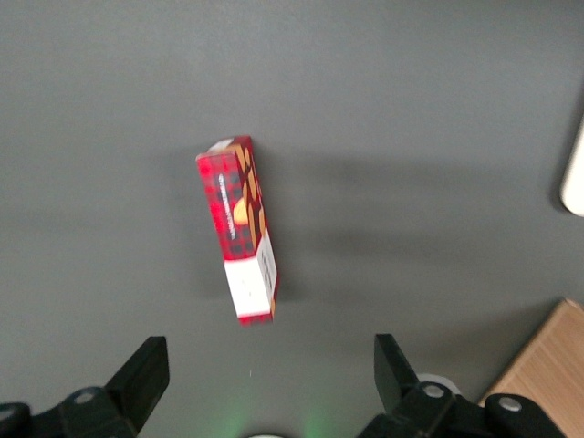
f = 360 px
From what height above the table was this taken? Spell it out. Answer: Forty-six centimetres
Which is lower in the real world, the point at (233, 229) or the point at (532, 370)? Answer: The point at (532, 370)
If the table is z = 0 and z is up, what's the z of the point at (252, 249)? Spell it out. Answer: Ten centimetres
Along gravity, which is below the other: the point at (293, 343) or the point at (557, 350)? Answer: The point at (293, 343)
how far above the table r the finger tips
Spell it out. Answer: Thirty-three centimetres
